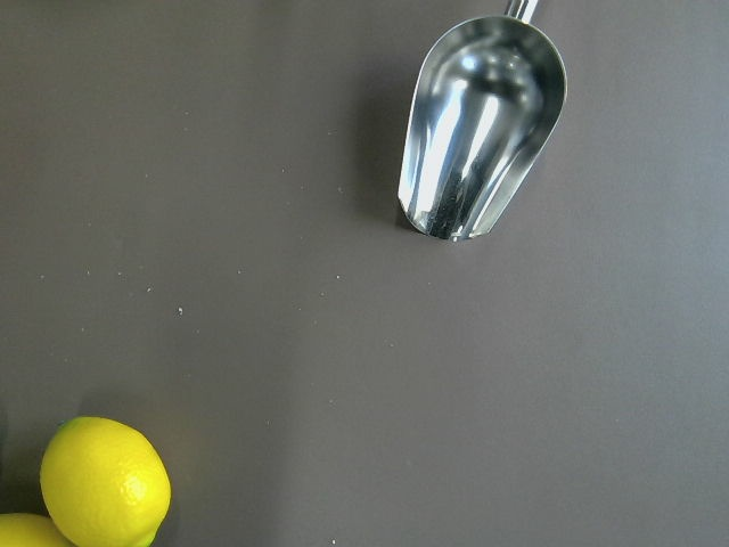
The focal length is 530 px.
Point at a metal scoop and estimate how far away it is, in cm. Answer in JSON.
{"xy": [490, 96], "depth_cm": 37.0}
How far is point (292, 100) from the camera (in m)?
0.39
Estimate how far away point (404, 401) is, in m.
0.37
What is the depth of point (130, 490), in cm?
31.2
